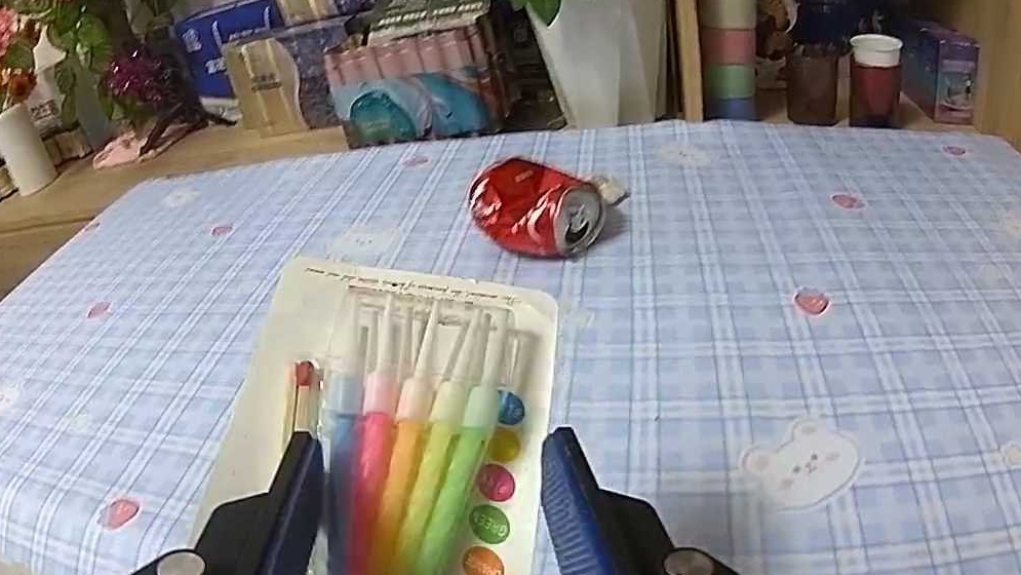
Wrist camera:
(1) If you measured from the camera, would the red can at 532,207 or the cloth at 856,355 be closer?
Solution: The cloth
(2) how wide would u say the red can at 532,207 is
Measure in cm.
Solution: About 10.7 cm
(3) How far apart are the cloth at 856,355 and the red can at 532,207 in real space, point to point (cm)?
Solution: About 24.8 cm
